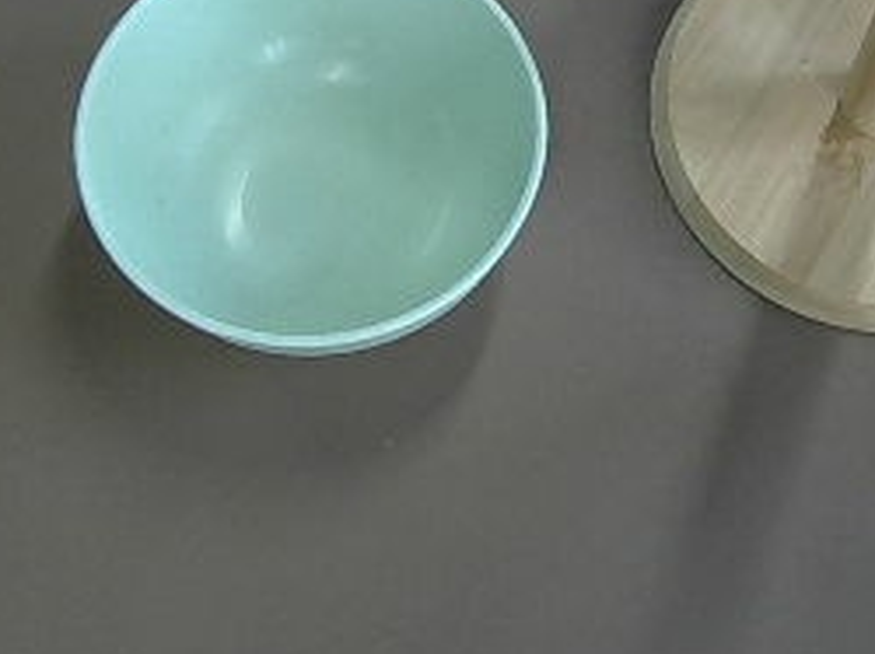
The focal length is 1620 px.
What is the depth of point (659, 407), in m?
0.498
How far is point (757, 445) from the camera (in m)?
0.496
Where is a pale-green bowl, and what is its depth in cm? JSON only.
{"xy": [309, 141], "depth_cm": 51.4}
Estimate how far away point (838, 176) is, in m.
0.525
